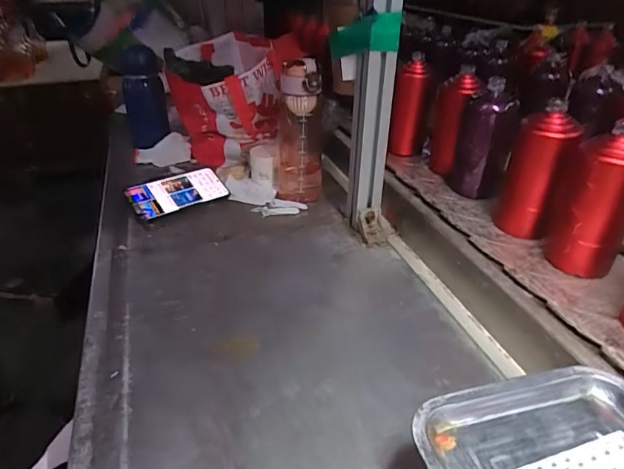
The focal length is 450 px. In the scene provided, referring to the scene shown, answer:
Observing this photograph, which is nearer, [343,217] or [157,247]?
[157,247]

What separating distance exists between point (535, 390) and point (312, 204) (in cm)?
47.9

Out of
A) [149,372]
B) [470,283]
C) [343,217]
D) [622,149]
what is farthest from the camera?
[343,217]

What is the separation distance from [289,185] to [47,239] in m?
1.159

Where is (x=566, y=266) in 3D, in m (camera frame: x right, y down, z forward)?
(0.335, 0.041, 0.589)

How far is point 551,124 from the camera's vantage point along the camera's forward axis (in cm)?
59.5

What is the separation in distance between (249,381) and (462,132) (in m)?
0.549

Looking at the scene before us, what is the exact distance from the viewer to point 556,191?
602 millimetres

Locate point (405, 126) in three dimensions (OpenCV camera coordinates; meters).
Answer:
(0.188, -0.216, 0.897)

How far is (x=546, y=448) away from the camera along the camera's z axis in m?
0.348

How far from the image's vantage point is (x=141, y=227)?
27.13 inches

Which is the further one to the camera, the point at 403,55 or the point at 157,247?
the point at 403,55

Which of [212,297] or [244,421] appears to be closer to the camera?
[244,421]

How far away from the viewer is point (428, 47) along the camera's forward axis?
3.993 feet

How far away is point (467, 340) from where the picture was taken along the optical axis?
1.718 ft

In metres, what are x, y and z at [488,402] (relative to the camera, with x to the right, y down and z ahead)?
(0.147, 0.140, 0.373)

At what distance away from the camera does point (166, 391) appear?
1.436 ft

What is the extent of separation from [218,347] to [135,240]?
0.252 meters

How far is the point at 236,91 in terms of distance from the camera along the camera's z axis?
82.2cm

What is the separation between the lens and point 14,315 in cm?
143.0

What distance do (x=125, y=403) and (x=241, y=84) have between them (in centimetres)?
56.4

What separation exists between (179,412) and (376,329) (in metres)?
0.232

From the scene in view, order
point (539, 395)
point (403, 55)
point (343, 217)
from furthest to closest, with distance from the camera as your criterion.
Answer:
point (403, 55) > point (343, 217) > point (539, 395)
